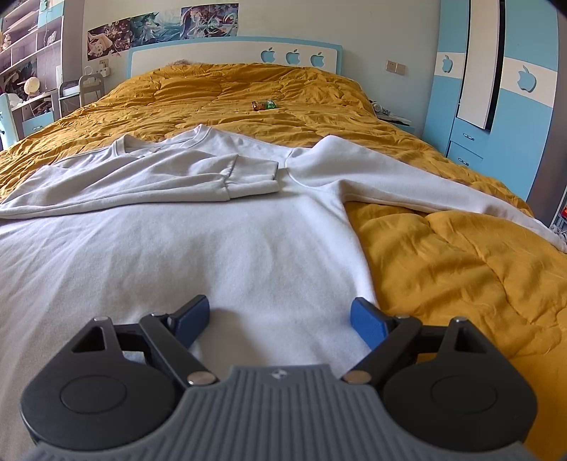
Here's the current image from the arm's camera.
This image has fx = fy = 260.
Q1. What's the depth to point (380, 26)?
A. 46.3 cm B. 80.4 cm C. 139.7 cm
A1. C

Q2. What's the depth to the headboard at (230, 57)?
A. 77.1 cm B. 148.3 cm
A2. B

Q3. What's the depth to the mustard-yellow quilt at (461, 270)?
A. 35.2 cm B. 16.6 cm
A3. B

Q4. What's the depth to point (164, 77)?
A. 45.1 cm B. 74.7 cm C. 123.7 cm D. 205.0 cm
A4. C

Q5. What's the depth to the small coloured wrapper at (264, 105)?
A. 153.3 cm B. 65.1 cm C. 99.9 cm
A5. C

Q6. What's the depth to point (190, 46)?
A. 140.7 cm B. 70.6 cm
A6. A

